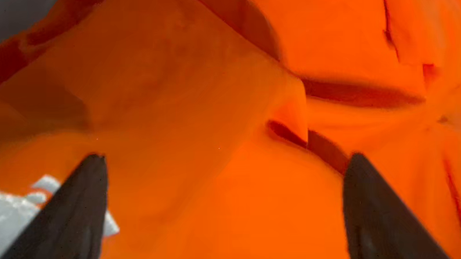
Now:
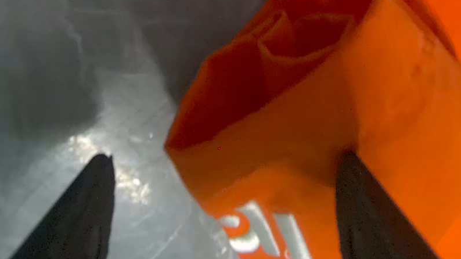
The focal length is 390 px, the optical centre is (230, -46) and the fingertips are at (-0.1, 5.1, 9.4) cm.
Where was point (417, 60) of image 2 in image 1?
[166, 35]
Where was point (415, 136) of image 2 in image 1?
[163, 98]
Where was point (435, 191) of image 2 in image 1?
[193, 142]
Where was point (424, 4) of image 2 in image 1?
out of view
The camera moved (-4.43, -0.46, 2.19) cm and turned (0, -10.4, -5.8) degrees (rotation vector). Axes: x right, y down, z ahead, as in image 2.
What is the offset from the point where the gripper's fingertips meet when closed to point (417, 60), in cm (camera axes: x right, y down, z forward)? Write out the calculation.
Match in image 1: (166, 35)
Lens distortion: small
With the camera's turn undone = (166, 35) rotated by (0, 10.4, 5.8) degrees = (230, 31)
Disparity in x = 230 - 417 = -187 px
Pixels from centre = 230 - 230 = 0 px
Depth = (focal length * move right - pixels from centre * move ahead) / disparity = (390 * (-4.43) - 0 * 2.19) / (-187) = (-1727.7 - 0) / (-187) = -1727.7 / (-187) = 9.2 cm
Right of the camera = (x - centre x) * depth / focal length = (417 - 230) * 9.2 / 390 = 4.4 cm
Down from the camera = (y - centre y) * depth / focal length = (60 - (-46)) * 9.2 / 390 = 2.5 cm
Offset = (right, down, depth) - fingertips = (4.4, 2.5, 9.2) - (-0.1, 5.1, 9.4) = (4.5, -2.6, -0.2) cm
Between the fingers? no
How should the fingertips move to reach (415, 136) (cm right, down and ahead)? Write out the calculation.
Match in image 1: (163, 98)
Lens distortion: small
With the camera's turn undone = (163, 98) rotated by (0, 10.4, 5.8) degrees = (220, 92)
Disparity in x = 220 - 415 = -195 px
Pixels from centre = 220 - 230 = -10 px
Depth = (focal length * move right - pixels from centre * move ahead) / disparity = (390 * (-4.43) - (-10) * 2.19) / (-195) = (-1727.7 - (-21.9)) / (-195) = -1705.8 / (-195) = 8.7 cm
Right of the camera ≈ 4.2 cm
Down from the camera ≈ 3.8 cm
Offset = (right, down, depth) - fingertips = (4.2, 3.8, 8.7) - (-0.1, 5.1, 9.4) = (4.3, -1.3, -0.7) cm
Between the fingers? maybe
